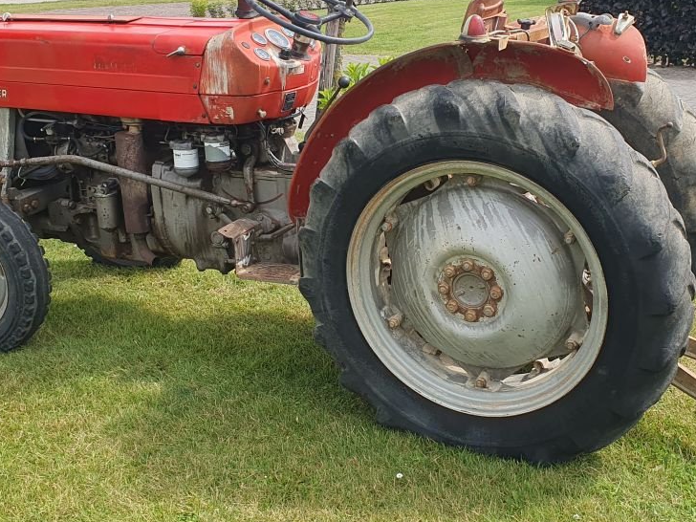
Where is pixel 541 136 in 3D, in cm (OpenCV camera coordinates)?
(56, -36, 258)

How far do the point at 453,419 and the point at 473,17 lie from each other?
51.6 inches

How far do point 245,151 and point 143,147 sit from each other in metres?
0.46

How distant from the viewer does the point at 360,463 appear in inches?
117

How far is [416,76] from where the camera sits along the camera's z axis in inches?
117

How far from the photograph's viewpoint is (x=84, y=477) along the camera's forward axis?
294 centimetres

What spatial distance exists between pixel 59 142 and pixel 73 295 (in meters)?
0.84

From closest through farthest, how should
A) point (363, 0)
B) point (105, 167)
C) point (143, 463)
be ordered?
1. point (143, 463)
2. point (105, 167)
3. point (363, 0)

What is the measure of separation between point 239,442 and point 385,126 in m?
1.20

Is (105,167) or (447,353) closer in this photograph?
(447,353)

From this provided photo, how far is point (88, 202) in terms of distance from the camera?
4.01 m

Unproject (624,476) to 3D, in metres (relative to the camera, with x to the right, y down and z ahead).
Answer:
(0.88, 0.68, 2.88)

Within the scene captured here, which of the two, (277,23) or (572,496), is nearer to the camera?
(572,496)

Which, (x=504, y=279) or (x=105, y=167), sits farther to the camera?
(x=105, y=167)

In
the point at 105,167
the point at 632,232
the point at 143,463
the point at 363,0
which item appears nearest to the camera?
the point at 632,232

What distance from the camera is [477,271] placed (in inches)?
115

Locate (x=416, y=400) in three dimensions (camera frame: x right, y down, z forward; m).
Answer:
(0.23, 0.47, 3.06)

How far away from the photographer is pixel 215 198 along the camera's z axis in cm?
365

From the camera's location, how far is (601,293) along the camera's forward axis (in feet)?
8.63

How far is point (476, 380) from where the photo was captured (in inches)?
121

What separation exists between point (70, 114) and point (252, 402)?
1.58 m

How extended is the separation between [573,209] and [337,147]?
781 mm

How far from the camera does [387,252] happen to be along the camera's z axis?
125 inches
